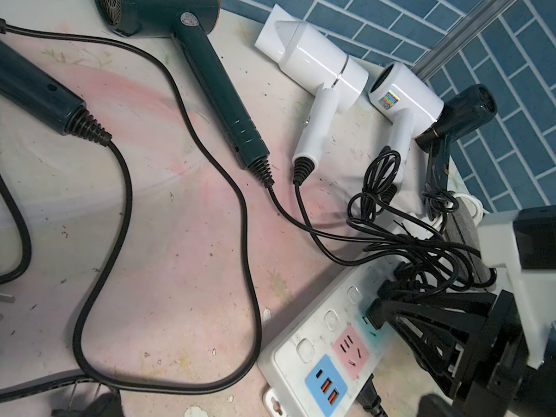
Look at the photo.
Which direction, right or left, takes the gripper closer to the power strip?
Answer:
Right
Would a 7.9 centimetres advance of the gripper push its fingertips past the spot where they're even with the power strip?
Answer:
No
